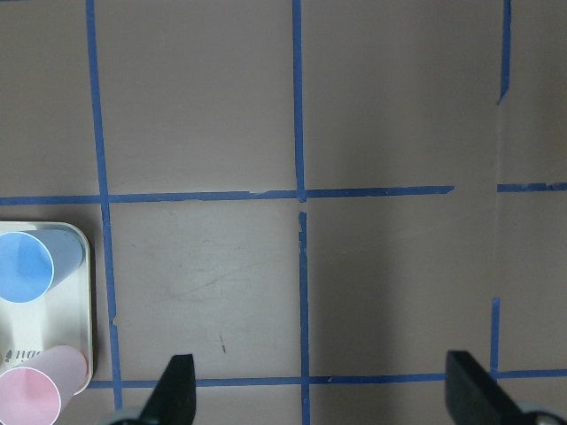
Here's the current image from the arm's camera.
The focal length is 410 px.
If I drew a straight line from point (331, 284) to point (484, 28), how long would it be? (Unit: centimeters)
35.2 cm
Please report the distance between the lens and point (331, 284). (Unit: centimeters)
51.3 cm
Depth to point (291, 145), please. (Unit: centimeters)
49.3 cm
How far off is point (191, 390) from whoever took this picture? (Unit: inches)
5.5 in
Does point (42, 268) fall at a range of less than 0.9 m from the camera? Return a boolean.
True
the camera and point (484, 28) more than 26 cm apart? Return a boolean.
True
